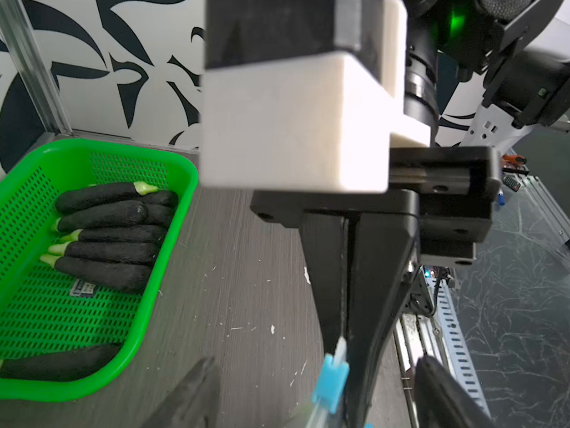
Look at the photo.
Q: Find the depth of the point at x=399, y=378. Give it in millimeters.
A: It's 475mm away.
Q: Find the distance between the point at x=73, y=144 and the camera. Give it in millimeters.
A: Somewhere near 554mm.
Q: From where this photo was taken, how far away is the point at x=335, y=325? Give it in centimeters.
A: The depth is 11.6cm.
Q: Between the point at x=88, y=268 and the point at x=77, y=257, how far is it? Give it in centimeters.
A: About 3.7cm.
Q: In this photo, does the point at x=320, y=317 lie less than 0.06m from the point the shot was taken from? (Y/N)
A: N
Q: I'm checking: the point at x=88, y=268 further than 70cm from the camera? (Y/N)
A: N
